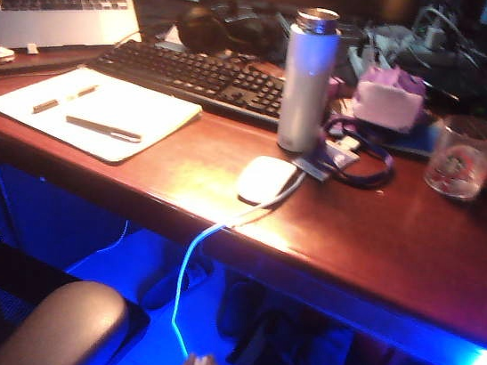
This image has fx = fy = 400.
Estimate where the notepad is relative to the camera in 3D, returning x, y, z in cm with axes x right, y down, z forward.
(-21.3, -16.7, 71.1)
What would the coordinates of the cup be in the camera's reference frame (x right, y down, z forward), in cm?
(29.4, -7.0, 52.3)
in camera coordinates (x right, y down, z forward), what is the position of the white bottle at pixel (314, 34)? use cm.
(9.9, -21.8, 53.5)
